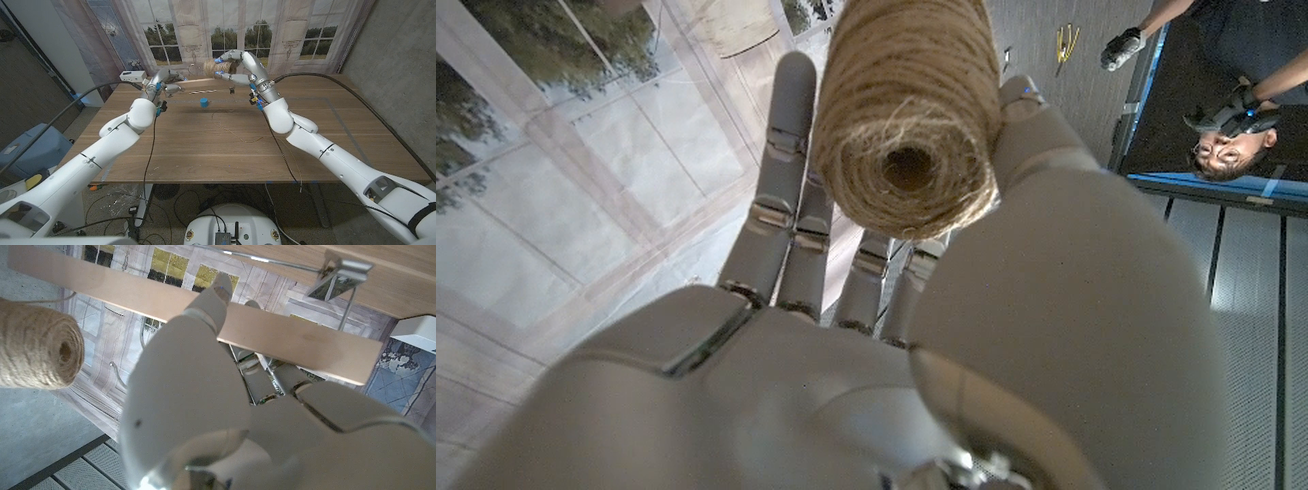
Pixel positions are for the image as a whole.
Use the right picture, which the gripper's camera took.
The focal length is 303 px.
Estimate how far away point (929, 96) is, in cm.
8.0
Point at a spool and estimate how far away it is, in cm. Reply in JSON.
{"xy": [905, 111], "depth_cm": 8.1}
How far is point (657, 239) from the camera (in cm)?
46.4
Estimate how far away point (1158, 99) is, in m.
1.426
